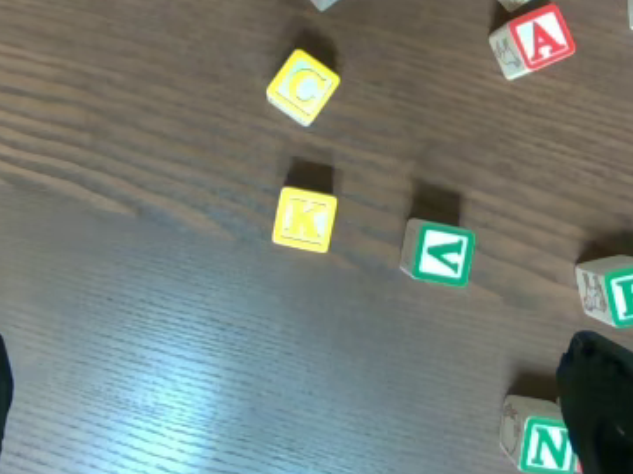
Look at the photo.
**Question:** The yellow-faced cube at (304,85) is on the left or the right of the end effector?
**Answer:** Right

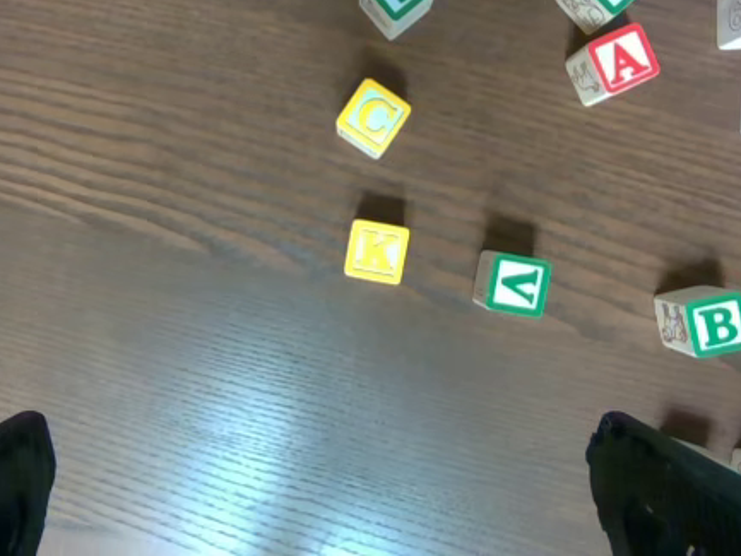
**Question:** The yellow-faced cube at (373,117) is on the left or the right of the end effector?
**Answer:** Right

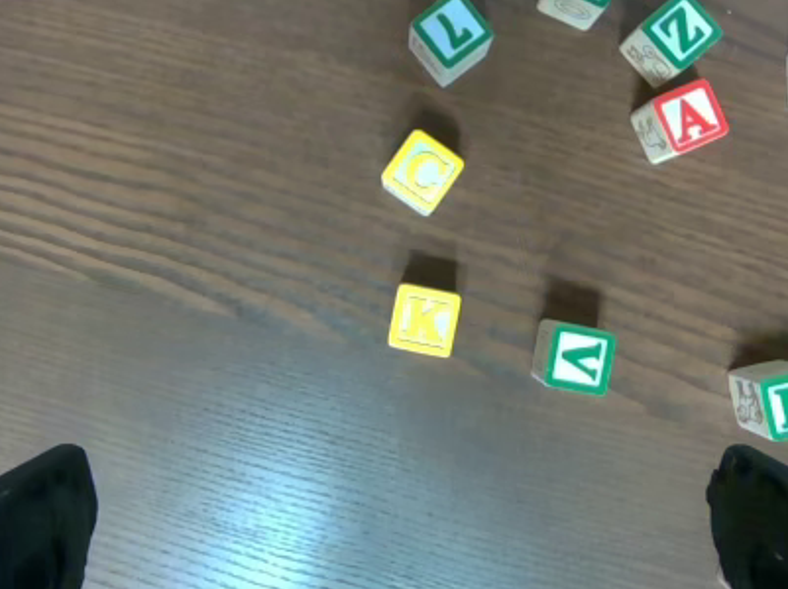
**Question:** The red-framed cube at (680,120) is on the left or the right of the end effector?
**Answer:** Right

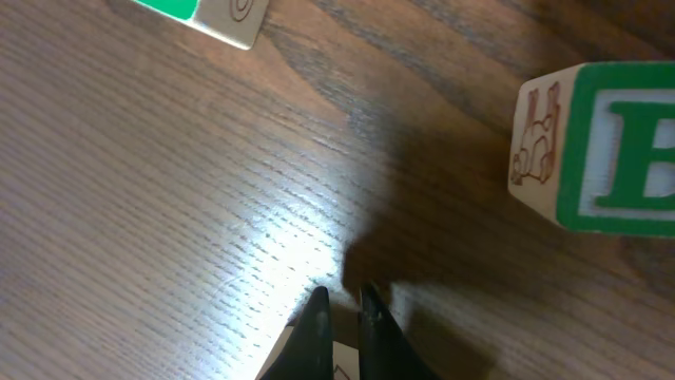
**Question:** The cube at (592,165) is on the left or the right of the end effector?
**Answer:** Right

